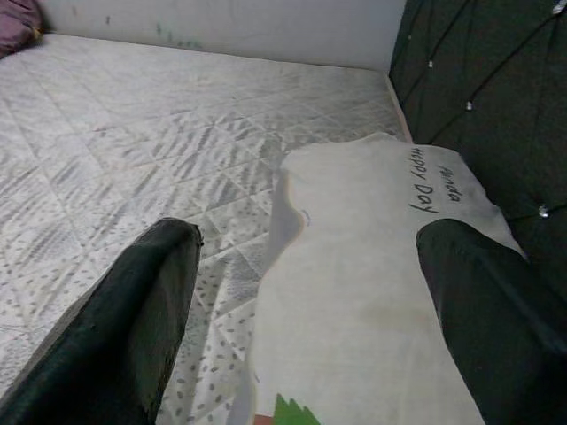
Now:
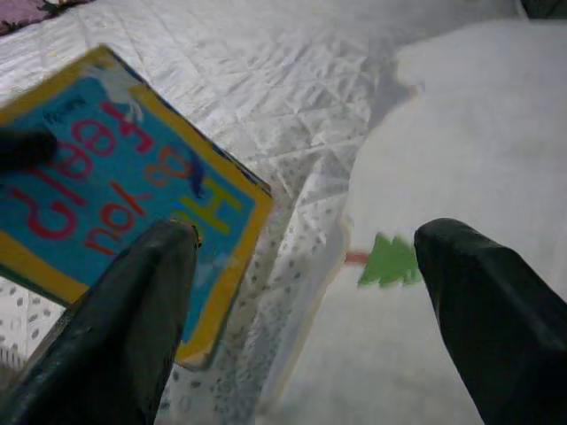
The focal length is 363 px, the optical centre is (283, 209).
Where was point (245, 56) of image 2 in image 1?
[149, 144]
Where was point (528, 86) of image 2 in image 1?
[382, 237]
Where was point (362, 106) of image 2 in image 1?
[264, 199]
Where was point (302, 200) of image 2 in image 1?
[217, 312]
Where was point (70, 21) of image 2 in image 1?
out of view
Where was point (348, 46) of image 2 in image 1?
[248, 127]
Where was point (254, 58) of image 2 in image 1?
[158, 146]
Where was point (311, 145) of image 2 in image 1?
[220, 248]
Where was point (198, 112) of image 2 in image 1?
[106, 222]
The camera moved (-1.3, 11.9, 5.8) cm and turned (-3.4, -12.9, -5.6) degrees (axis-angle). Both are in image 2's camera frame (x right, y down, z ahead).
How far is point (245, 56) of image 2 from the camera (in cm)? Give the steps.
In image 1: (149, 144)
Lens distortion: small
Corrected for the turn = (149, 144) rotated by (3.4, 12.9, 5.6) degrees = (242, 117)
Shift in y = 117 - 56 = 61 px
Pixels from centre = 117 - 209 = -92 px
Depth = (focal length · move down - pixels from centre · move ahead) / shift = (363 · 11.9 - (-92) · 5.8) / 61 = (4319.7 - (-533.6)) / 61 = 4853.3 / 61 = 79.6 cm
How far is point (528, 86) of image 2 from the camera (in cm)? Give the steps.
In image 1: (382, 237)
Lens distortion: small
Corrected for the turn = (382, 237) rotated by (3.4, 12.9, 5.6) degrees = (474, 232)
Shift in y = 232 - 86 = 146 px
Pixels from centre = 232 - 209 = 23 px
Depth = (focal length · move down - pixels from centre · move ahead) / shift = (363 · 11.9 - 23 · 5.8) / 146 = (4319.7 - 133.4) / 146 = 4186.3 / 146 = 28.7 cm
